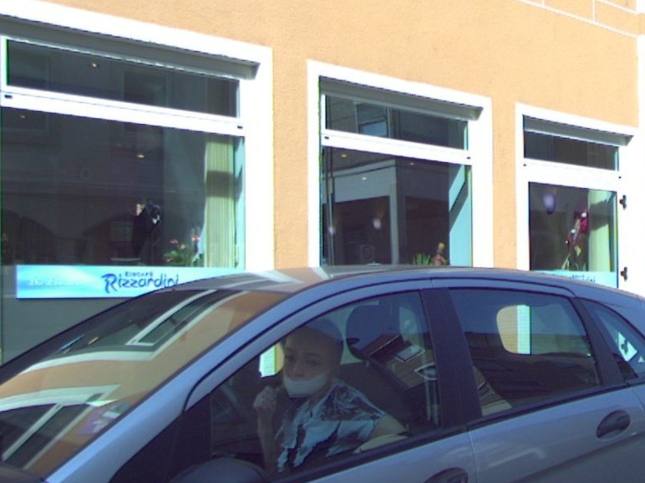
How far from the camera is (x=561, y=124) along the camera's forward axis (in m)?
8.25

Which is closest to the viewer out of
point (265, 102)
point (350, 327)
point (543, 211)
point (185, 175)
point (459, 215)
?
point (350, 327)

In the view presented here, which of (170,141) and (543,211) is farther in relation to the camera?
(543,211)

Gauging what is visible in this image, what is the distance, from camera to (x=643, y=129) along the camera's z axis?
8832 millimetres

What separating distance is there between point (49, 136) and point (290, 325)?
9.03 m

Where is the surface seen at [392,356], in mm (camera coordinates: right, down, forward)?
(368, 582, 4162)

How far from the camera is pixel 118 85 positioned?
7.77 meters

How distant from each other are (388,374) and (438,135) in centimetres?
491

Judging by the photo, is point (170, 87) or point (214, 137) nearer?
point (214, 137)

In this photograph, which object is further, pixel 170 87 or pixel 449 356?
pixel 170 87

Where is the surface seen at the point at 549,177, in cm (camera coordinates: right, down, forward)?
(232, -63, 807)

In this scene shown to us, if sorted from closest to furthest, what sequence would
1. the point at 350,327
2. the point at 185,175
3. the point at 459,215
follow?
the point at 350,327 < the point at 185,175 < the point at 459,215

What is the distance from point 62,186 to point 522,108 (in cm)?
592

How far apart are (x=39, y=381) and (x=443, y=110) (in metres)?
5.04

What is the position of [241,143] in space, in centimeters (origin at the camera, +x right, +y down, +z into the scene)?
(-62, -73, 644)

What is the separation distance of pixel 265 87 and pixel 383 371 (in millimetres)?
2814

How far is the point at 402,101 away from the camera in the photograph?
23.2ft

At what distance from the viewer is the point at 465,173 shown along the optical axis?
307 inches

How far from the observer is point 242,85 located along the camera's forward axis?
614 centimetres

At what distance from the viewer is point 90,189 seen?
10.7 metres

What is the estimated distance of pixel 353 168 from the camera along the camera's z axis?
40.4ft

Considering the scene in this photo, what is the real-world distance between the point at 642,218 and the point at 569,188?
1107 millimetres

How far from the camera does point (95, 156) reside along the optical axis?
10881 millimetres
